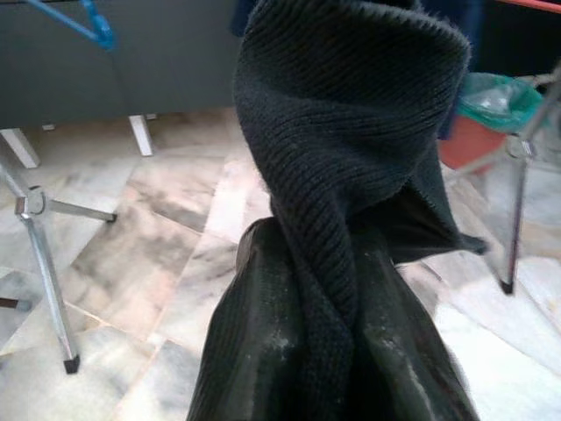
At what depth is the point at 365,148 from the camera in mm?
70

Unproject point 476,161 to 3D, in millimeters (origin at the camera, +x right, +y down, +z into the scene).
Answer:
(508, -128, 939)

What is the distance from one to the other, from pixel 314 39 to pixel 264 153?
0.023 m

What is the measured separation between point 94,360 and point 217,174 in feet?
2.026

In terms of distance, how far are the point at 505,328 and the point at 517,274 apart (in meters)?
0.169

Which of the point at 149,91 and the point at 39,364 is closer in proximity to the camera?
the point at 39,364

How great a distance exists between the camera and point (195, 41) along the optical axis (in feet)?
2.972

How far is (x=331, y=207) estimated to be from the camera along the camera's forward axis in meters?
0.061

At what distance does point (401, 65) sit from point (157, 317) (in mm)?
877

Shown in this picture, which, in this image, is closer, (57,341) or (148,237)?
(57,341)

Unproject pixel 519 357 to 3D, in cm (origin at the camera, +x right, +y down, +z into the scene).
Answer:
(52.2, 32.8, 78.9)

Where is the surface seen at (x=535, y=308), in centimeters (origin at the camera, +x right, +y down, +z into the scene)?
(61.1, 24.0, 86.4)

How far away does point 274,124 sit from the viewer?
0.067m

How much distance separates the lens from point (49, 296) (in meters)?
0.714

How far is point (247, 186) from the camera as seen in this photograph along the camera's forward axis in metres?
1.115

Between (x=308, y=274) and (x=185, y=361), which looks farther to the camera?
(x=185, y=361)

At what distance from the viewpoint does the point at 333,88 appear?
0.070 metres

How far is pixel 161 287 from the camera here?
2.909 feet

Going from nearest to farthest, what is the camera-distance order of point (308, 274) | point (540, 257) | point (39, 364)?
point (308, 274) → point (39, 364) → point (540, 257)

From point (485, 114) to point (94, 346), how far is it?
3.832ft

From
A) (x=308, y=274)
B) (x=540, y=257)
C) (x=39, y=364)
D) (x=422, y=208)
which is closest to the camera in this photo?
(x=308, y=274)

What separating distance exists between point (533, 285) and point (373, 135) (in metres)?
1.061

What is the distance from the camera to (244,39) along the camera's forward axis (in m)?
0.074
